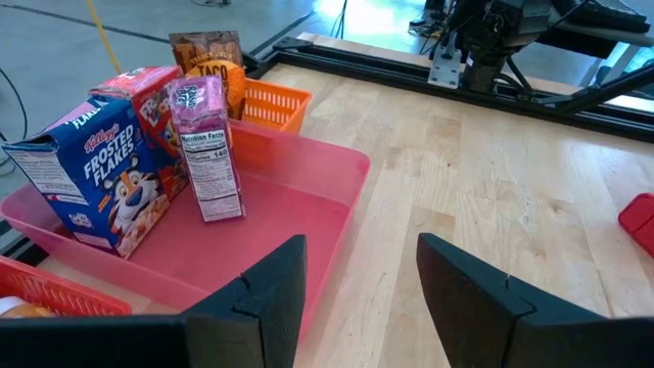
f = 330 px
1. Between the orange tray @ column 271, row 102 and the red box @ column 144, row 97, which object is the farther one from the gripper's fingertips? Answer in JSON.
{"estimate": "orange tray"}
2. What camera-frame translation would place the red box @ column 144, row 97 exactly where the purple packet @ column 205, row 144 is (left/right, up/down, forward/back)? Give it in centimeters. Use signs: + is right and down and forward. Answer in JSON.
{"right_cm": 5.7, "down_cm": 4.1, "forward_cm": -1.5}
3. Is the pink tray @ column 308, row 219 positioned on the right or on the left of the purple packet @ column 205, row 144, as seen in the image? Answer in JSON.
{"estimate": "right"}
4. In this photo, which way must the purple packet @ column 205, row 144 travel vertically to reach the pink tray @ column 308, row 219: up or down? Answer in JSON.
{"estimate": "down"}
